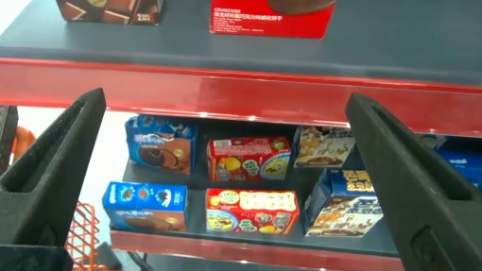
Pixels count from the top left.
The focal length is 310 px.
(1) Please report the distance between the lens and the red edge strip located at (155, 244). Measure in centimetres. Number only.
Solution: 54.4
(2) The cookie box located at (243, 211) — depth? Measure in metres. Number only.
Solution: 0.497
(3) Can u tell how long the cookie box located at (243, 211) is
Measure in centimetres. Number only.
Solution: 14.6
